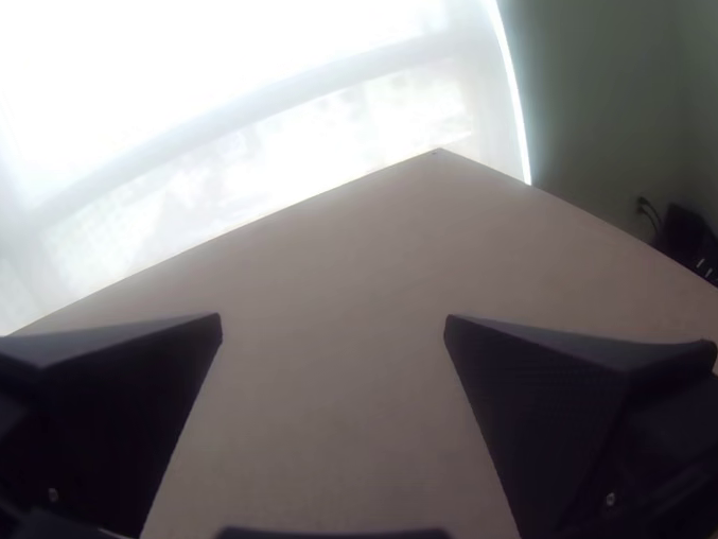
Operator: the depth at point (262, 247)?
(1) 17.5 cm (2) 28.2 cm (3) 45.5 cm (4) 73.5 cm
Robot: (3)
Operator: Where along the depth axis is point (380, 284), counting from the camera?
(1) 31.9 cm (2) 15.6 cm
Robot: (1)
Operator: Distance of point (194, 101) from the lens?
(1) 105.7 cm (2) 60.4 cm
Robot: (2)
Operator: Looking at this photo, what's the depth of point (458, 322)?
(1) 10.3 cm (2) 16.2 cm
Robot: (1)
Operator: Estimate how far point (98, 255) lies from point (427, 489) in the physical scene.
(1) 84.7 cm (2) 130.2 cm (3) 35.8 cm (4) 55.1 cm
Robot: (1)
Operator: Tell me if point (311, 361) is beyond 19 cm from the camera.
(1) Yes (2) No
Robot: (1)
